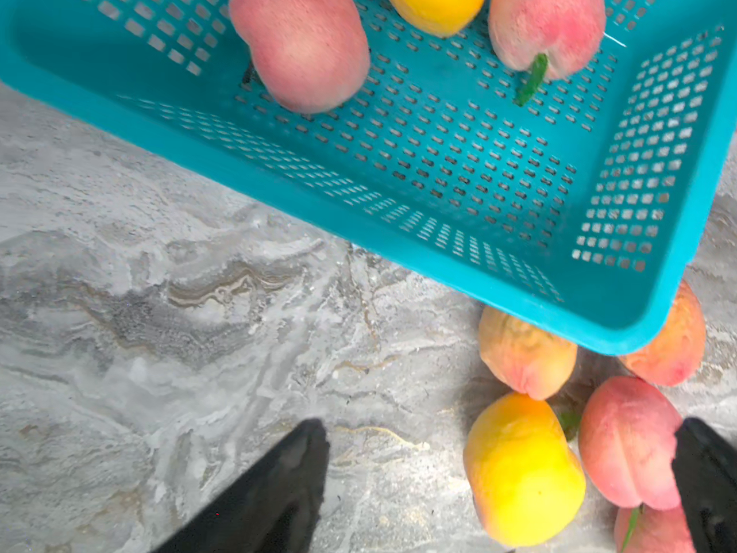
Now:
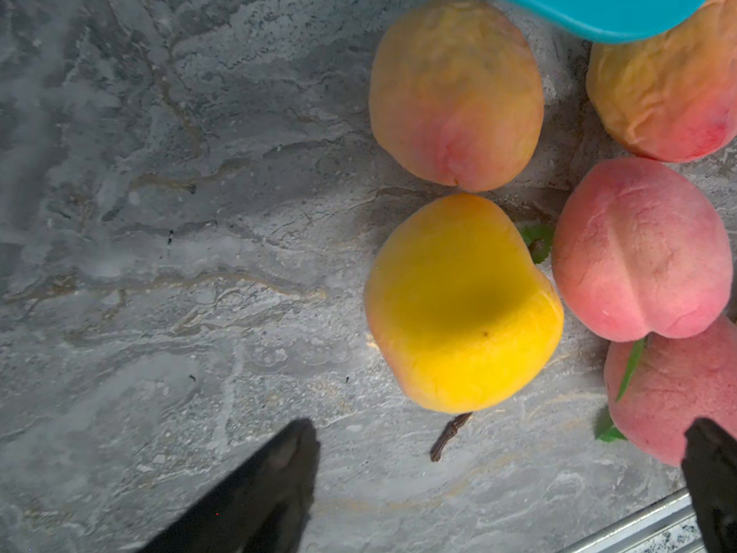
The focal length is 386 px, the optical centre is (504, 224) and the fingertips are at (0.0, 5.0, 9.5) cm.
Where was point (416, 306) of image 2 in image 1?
[500, 469]
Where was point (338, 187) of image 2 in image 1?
[447, 374]
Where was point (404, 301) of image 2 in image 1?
[492, 465]
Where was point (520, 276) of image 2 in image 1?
[560, 455]
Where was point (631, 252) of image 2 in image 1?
[627, 446]
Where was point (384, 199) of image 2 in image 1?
[473, 384]
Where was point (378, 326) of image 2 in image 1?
[474, 477]
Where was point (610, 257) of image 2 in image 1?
[614, 447]
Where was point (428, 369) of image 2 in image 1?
[503, 512]
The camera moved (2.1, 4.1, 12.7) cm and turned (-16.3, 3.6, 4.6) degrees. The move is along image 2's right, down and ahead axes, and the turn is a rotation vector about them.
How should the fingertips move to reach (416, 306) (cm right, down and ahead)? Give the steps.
Match in image 1: (500, 469)
Lens distortion: small
With the camera's turn undone = (500, 469) rotated by (16.3, -3.6, -4.6) degrees = (491, 336)
Disparity in x = 491 − 416 = 75 px
Pixels from centre = 491 − 504 = -13 px
Depth = (focal length × move right − pixels from centre × move ahead) ÷ disparity = (386 × 2.1 − (-13) × 12.7) ÷ 75 = (810.6 − (-165.1)) ÷ 75 = 975.7 ÷ 75 = 13.0 cm
Right of the camera ≈ -3.0 cm
Down from the camera ≈ 2.6 cm
From the fingertips = (right, down, depth) − fingertips = (-3.0, 2.6, 13.0) − (0.0, 5.0, 9.5) = (-3.0, -2.4, 3.5) cm
Is that point where the fingertips would close? no
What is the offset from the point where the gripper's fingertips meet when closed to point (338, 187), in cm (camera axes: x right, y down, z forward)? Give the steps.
Match in image 1: (447, 374)
Lens distortion: small
With the camera's turn undone = (447, 374) rotated by (16.3, -3.6, -4.6) degrees = (434, 263)
Disparity in x = 434 − 338 = 96 px
Pixels from centre = 434 − 504 = -70 px
Depth = (focal length × move right − pixels from centre × move ahead) ÷ disparity = (386 × 2.1 − (-70) × 12.7) ÷ 96 = (810.6 − (-889)) ÷ 96 = 1699.6 ÷ 96 = 17.7 cm
Right of the camera = (x − centre x) × depth ÷ focal length = (338 − 504) × 17.7 ÷ 386 = -7.6 cm
Down from the camera = (y − centre y) × depth ÷ focal length = (187 − 224) × 17.7 ÷ 386 = -1.7 cm
From the fingertips = (right, down, depth) − fingertips = (-7.6, -1.7, 17.7) − (0.0, 5.0, 9.5) = (-7.6, -6.7, 8.2) cm
Is that point where the fingertips would close? no
